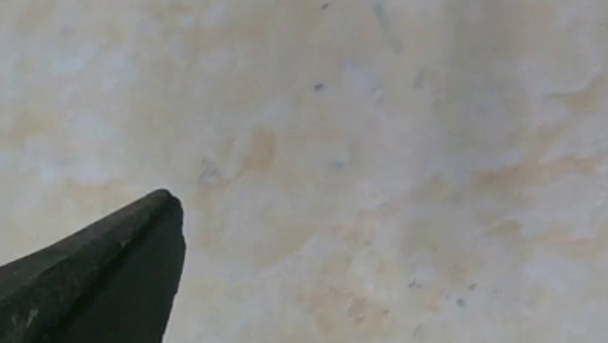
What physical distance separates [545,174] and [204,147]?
0.490 ft

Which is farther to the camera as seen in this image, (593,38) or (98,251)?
(593,38)

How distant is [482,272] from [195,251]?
0.125 m

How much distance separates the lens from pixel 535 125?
300 mm

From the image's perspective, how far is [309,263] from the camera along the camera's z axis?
32.6 cm

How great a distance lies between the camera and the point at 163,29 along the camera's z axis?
34.3cm

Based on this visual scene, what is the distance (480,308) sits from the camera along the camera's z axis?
307 millimetres

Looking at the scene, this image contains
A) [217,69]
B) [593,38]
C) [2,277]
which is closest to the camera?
[2,277]

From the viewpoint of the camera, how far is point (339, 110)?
1.057ft

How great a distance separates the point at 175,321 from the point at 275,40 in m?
0.131

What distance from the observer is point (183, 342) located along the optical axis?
1.122 feet

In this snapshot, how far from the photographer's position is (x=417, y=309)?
31.4 cm

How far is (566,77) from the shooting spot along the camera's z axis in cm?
29.6

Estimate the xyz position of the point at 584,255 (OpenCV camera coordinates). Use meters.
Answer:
(0.116, 0.035, 0.295)

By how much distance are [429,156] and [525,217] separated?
0.157 feet

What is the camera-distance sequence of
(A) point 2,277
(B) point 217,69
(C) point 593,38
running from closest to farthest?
(A) point 2,277 < (C) point 593,38 < (B) point 217,69

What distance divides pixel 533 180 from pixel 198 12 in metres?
0.165

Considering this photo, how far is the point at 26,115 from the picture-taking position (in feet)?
1.184

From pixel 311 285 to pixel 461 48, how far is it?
0.120 m

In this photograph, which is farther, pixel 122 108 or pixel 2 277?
pixel 122 108

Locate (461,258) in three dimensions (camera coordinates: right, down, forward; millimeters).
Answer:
(67, 37, 309)

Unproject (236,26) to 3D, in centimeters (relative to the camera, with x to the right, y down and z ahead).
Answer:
(-2.9, -6.5, 33.4)

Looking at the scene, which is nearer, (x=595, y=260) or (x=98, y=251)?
(x=98, y=251)
